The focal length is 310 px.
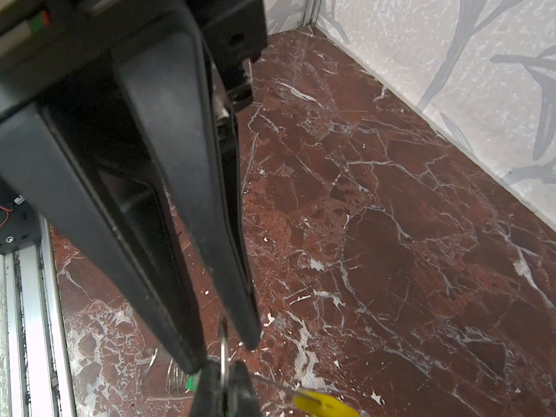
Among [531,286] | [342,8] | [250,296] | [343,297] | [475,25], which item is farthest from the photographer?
[342,8]

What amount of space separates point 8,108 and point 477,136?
737mm

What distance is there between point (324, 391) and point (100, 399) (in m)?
0.252

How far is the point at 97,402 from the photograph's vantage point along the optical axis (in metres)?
0.325

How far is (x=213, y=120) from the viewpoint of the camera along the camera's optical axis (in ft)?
0.248

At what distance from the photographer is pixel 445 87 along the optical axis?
0.675 m

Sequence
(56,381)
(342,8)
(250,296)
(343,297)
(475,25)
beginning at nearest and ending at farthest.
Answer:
(250,296)
(56,381)
(343,297)
(475,25)
(342,8)

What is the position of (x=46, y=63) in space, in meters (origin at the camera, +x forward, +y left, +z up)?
(0.067, 0.056, 0.033)

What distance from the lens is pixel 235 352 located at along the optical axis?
0.385m

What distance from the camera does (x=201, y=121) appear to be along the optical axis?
0.234ft

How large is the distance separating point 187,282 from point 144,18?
7.3 centimetres

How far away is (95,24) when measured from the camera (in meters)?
0.067

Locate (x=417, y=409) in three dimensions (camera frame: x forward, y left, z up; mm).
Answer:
(396, -149, -209)

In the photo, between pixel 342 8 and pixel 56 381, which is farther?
pixel 342 8

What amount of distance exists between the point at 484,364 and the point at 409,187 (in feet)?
0.830

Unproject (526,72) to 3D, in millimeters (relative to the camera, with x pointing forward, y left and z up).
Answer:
(569, -380, 201)

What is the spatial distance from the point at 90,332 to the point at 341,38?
0.810m

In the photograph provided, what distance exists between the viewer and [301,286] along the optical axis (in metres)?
0.446

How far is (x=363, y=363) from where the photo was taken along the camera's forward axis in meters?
0.410

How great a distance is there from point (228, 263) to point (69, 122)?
0.186 ft

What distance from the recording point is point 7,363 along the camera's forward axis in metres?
0.322

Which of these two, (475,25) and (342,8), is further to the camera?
(342,8)

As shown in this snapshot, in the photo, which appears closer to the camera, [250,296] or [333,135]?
[250,296]
